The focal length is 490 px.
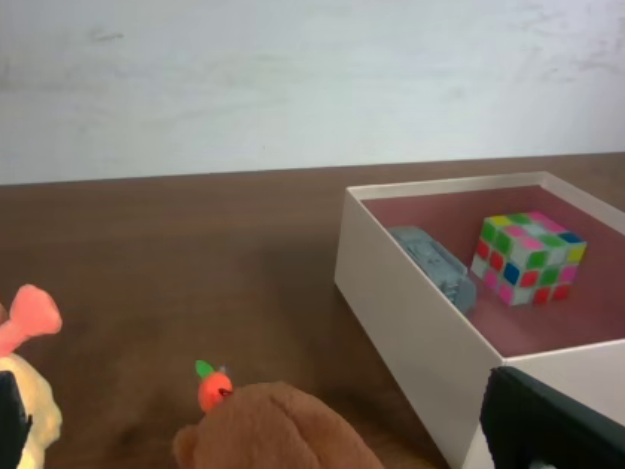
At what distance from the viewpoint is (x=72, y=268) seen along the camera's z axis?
16.44 inches

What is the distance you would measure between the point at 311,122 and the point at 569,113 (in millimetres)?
392

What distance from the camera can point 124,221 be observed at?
0.50m

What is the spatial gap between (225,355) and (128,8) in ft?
1.29

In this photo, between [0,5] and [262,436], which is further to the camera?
[0,5]

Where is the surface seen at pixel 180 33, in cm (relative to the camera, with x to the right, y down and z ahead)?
(-15.0, -22.8, 52.9)

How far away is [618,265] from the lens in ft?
1.28

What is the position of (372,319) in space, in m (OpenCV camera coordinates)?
(0.043, 0.063, 0.367)

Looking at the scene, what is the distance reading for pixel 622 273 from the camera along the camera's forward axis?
15.18 inches

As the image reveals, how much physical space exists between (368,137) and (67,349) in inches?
18.40

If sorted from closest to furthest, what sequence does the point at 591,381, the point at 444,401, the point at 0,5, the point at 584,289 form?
the point at 591,381 → the point at 444,401 → the point at 584,289 → the point at 0,5

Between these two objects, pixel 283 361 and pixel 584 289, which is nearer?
pixel 283 361

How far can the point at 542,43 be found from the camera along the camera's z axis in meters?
0.67

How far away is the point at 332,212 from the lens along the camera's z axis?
0.55 meters

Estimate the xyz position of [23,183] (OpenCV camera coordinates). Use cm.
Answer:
(-35.5, -6.2, 55.4)

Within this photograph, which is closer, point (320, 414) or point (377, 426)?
point (320, 414)

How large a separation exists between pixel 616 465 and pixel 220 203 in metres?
0.51

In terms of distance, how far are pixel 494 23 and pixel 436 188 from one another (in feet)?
1.14

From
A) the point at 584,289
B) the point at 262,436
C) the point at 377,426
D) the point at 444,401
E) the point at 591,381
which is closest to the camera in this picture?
the point at 262,436

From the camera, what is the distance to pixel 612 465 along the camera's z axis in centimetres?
6.8

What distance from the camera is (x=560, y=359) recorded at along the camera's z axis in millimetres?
242

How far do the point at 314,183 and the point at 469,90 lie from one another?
253 millimetres

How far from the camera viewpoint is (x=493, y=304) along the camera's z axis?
0.43m
